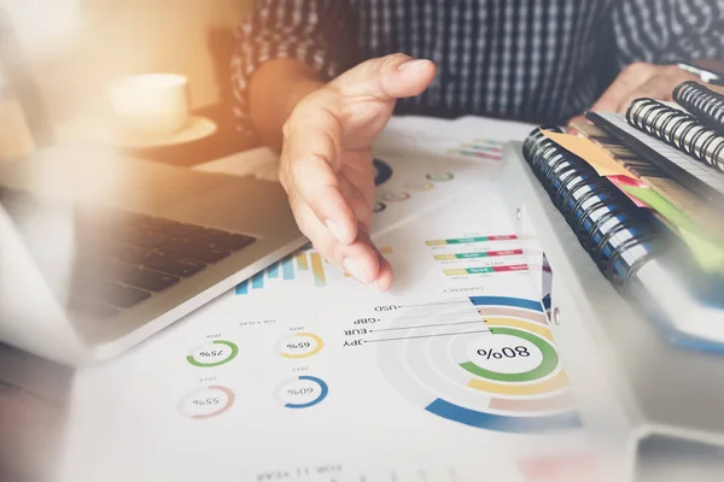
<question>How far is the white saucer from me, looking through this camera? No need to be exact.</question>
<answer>1117 mm</answer>
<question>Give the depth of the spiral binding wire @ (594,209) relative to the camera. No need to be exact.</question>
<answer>680 mm</answer>
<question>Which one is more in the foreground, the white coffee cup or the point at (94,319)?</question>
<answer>The point at (94,319)</answer>
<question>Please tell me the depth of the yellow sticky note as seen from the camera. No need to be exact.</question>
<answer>758 mm</answer>
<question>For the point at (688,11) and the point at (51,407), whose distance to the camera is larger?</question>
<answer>The point at (688,11)</answer>
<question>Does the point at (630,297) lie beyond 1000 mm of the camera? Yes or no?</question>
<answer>No</answer>
